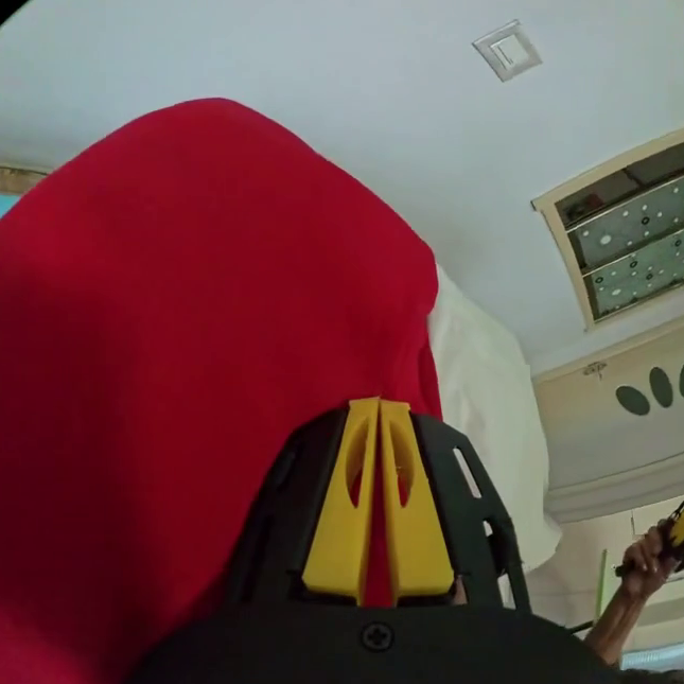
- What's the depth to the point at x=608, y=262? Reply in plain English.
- From the viewpoint of this photo, the point at x=608, y=262 is 1.756 m away.
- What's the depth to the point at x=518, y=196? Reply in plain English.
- From the viewpoint of this photo, the point at x=518, y=196 is 1.541 m away.
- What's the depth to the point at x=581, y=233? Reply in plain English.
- From the viewpoint of this photo, the point at x=581, y=233 is 1.641 m away.
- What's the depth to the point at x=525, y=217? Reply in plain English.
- From the viewpoint of this photo, the point at x=525, y=217 is 1.635 m away.
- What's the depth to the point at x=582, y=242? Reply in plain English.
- From the viewpoint of this photo, the point at x=582, y=242 is 1.687 m away.
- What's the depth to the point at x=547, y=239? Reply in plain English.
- From the viewpoint of this photo, the point at x=547, y=239 is 1.714 m away.
